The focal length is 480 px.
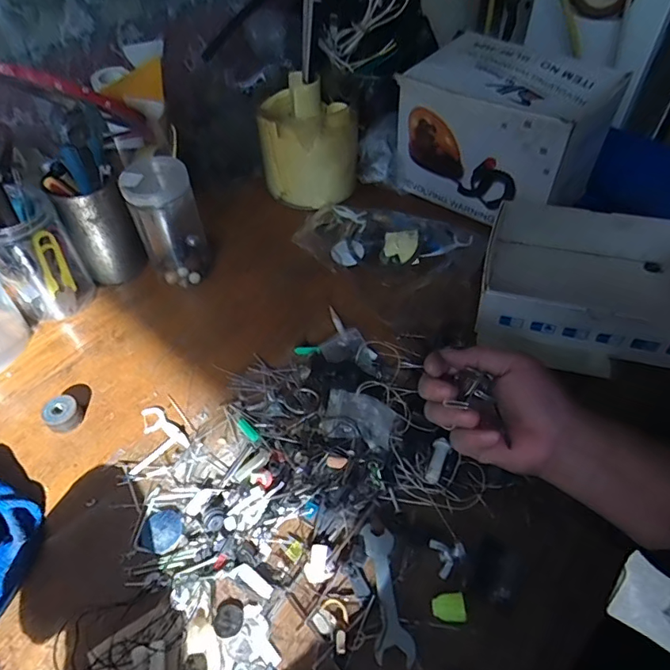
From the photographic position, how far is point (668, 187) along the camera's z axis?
1.958 ft

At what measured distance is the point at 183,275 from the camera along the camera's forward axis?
0.53 m

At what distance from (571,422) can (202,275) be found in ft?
1.29

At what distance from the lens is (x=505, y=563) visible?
1.068 feet

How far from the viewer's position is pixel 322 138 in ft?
1.81

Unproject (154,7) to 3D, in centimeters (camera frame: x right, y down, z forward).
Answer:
(-22.2, -40.4, 58.9)

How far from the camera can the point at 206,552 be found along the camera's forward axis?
33.9 centimetres

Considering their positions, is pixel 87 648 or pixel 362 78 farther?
pixel 362 78

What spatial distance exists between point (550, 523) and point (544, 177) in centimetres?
33.7

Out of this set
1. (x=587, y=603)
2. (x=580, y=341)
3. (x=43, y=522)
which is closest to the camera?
(x=587, y=603)

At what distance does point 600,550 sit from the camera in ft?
1.09

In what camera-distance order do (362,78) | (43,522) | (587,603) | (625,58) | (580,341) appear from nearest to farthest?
1. (587,603)
2. (43,522)
3. (580,341)
4. (362,78)
5. (625,58)

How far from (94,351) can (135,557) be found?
0.706 ft

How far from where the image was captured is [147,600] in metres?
0.32

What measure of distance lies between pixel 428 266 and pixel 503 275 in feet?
0.32

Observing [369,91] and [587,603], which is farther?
[369,91]

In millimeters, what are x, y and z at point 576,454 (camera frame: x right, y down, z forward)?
(158, 78, 312)

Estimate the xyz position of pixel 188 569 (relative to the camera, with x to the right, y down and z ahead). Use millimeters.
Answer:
(-103, 164, 334)

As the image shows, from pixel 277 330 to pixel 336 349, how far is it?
0.236 feet

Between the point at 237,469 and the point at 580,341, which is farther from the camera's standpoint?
the point at 580,341

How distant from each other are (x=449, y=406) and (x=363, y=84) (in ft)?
1.48

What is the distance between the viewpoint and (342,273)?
20.52 inches

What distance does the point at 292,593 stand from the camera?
1.060 ft
